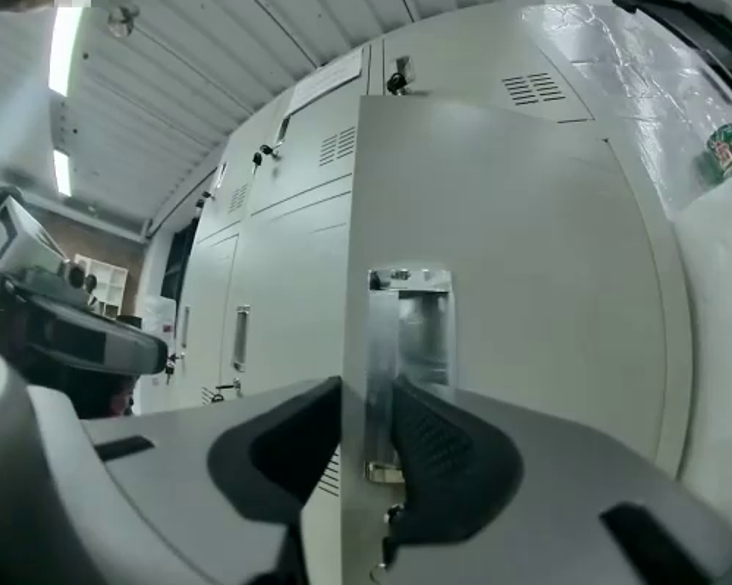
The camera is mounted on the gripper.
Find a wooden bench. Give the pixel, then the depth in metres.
There isn't a wooden bench in this view.
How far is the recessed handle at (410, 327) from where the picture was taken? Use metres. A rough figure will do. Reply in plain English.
It's roughly 0.12 meters from the lens.
